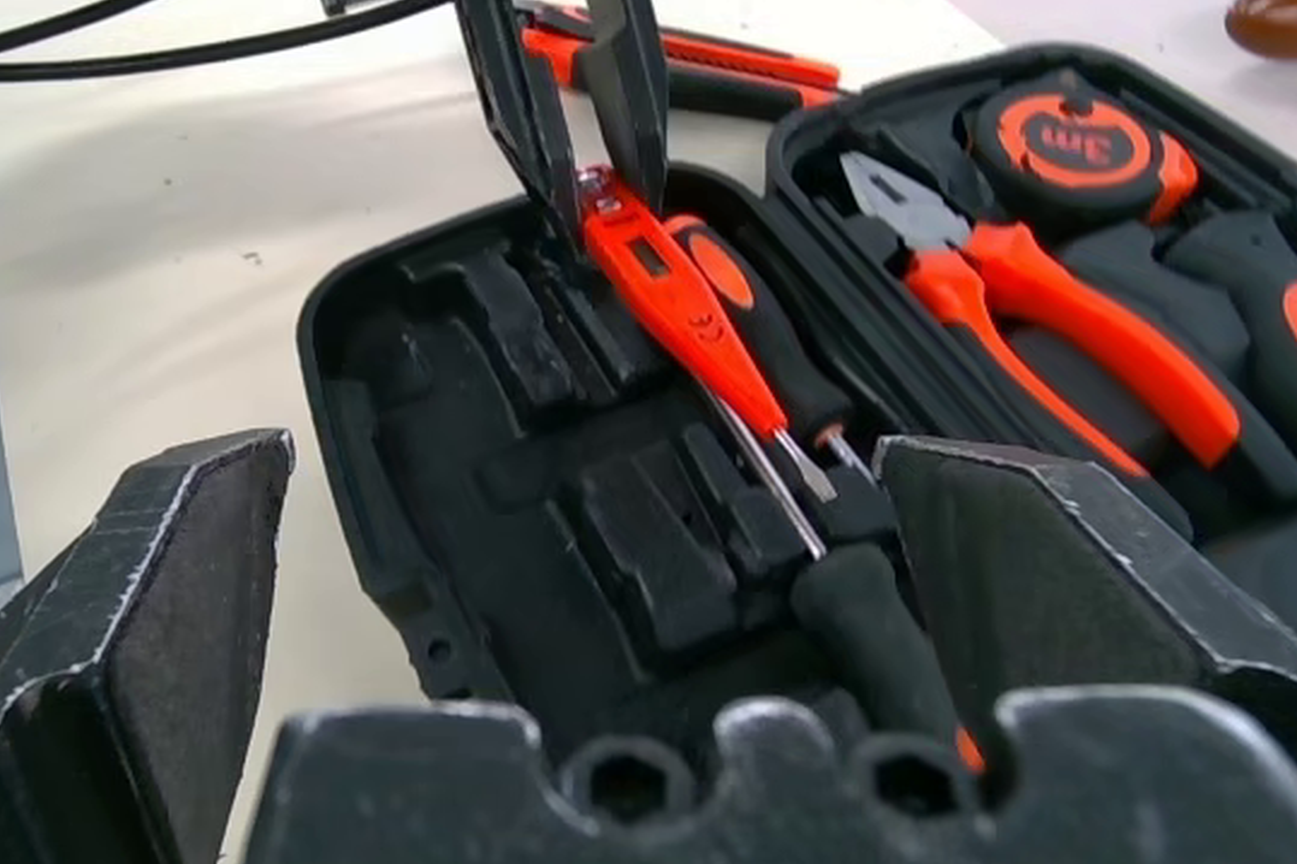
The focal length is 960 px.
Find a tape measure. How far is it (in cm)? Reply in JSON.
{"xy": [1059, 150], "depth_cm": 29.3}
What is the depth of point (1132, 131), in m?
0.30
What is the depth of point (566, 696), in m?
0.21
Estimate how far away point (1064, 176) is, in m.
0.28
